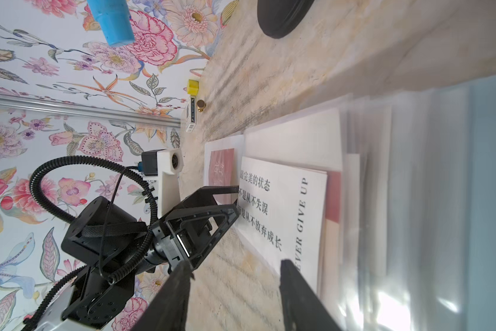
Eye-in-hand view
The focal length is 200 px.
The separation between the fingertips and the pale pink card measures 31.8 centimetres.
